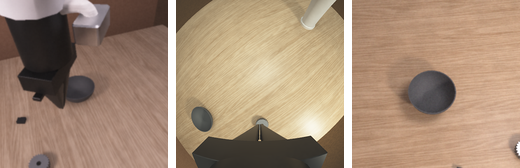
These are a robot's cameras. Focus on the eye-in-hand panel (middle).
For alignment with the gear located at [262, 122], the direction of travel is right.
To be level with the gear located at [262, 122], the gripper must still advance 0.270 m.
